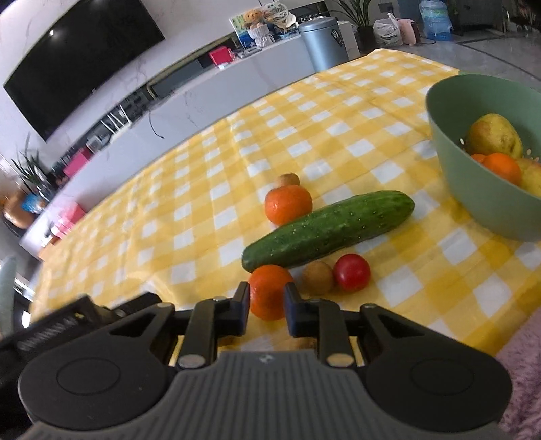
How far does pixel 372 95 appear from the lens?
341mm

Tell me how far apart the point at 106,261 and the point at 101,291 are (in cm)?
6.0

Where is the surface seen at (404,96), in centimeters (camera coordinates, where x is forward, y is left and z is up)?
(31.4, -21.3, 20.2)

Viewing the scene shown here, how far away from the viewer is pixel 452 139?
0.206 m

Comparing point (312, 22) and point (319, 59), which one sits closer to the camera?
point (312, 22)

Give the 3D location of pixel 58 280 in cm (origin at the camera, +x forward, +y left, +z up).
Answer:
(41.5, 46.7, -12.1)

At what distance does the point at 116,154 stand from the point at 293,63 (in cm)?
133.0

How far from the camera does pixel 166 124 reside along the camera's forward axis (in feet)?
4.778

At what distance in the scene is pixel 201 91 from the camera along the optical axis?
4.556ft

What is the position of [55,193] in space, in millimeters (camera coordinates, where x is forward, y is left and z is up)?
(1522, 1720, 272)

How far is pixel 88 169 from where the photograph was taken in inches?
57.47

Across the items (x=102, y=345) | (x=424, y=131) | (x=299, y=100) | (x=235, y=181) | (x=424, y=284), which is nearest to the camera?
(x=102, y=345)

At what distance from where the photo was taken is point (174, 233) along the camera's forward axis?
0.321 metres

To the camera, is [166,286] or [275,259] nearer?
[275,259]

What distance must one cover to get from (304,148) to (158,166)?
12.49 inches

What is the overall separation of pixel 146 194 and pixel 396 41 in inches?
81.15

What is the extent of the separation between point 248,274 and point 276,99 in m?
0.375

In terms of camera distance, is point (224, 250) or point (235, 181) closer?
point (224, 250)

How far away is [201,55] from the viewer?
143.3cm

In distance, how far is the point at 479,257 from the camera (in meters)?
0.151

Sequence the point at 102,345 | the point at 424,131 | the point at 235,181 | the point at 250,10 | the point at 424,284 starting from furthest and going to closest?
the point at 250,10
the point at 235,181
the point at 424,131
the point at 424,284
the point at 102,345

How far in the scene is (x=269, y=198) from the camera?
0.782 feet

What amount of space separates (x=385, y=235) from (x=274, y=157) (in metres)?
0.190
